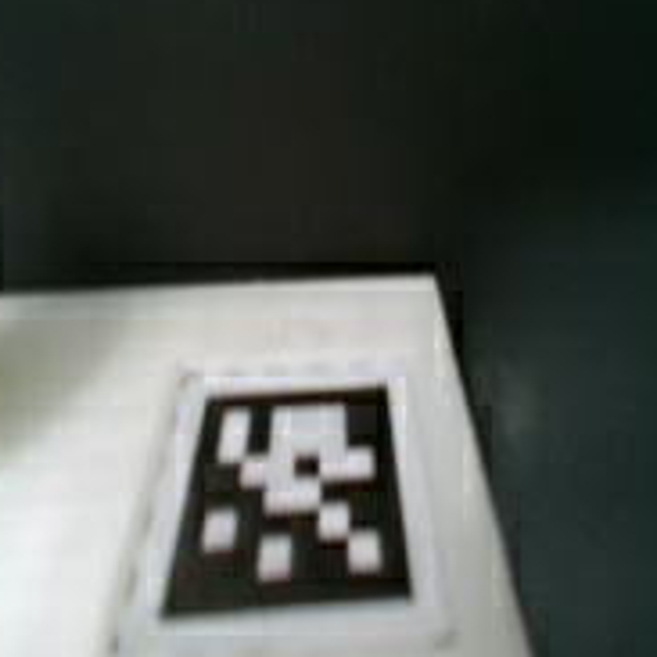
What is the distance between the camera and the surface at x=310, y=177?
7.7 cm from the camera.
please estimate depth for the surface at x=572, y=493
The depth is 9.1 cm.
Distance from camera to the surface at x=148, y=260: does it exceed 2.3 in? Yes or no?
Yes
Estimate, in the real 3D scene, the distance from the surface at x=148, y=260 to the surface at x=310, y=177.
My estimate is 2.3 cm.
